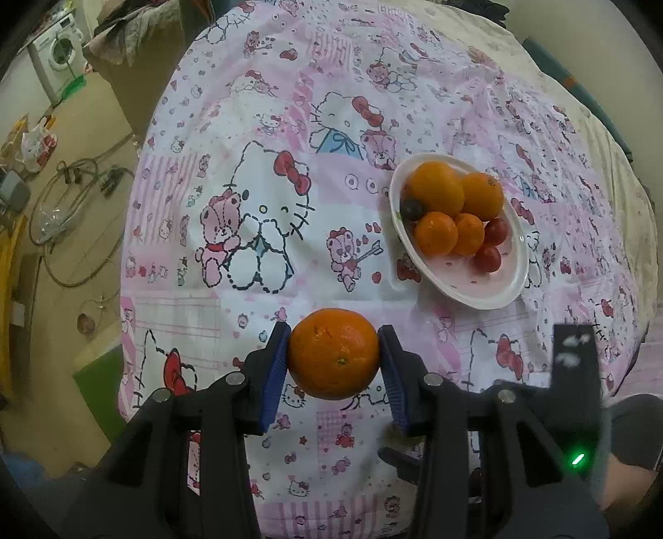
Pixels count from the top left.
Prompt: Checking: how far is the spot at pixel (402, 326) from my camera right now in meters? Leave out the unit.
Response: 0.216

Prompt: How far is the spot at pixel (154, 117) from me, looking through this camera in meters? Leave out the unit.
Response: 0.201

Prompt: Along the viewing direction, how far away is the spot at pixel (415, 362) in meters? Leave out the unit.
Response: 0.087

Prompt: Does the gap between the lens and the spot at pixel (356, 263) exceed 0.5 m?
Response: no

